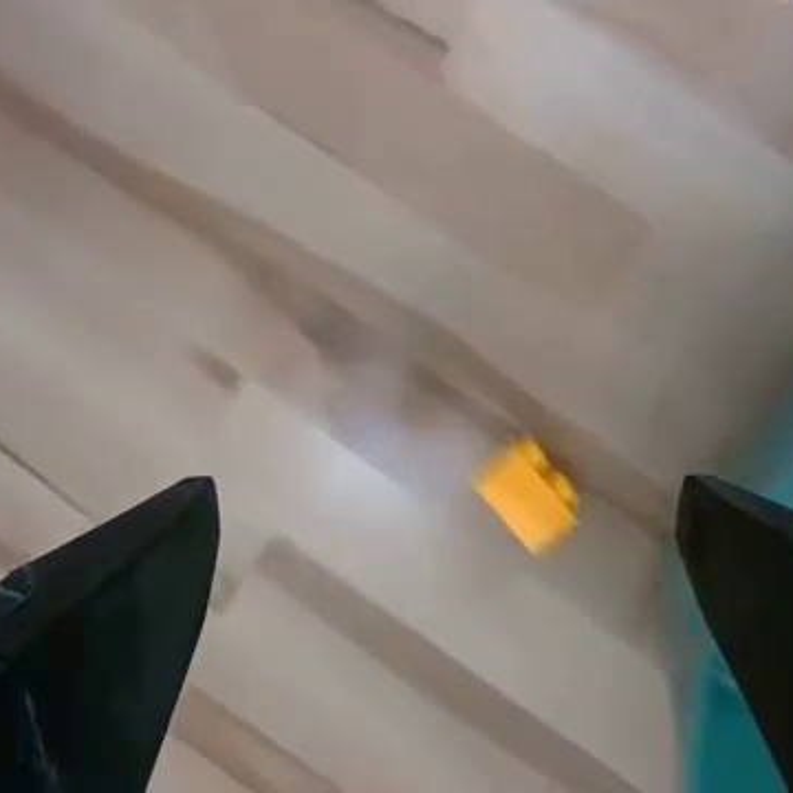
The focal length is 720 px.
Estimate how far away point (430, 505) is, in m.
0.276
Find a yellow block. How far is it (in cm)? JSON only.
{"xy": [529, 494], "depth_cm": 23.8}
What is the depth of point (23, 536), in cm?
30.2
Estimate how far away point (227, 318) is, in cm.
28.2
